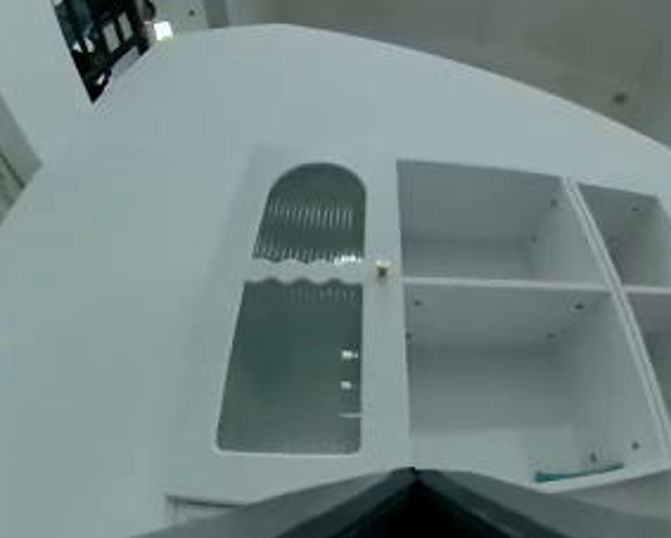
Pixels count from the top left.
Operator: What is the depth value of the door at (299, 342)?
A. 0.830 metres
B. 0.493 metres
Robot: B. 0.493 metres
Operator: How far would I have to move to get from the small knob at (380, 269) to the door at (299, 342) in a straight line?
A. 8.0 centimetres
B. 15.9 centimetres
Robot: B. 15.9 centimetres
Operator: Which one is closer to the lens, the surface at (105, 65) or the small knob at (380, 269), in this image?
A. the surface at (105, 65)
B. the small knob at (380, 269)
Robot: B. the small knob at (380, 269)
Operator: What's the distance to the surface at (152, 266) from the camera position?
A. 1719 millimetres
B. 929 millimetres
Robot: B. 929 millimetres
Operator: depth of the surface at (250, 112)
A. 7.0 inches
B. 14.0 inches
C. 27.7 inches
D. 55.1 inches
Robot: D. 55.1 inches
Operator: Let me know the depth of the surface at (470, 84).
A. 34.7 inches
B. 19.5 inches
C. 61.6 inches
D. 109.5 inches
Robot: C. 61.6 inches
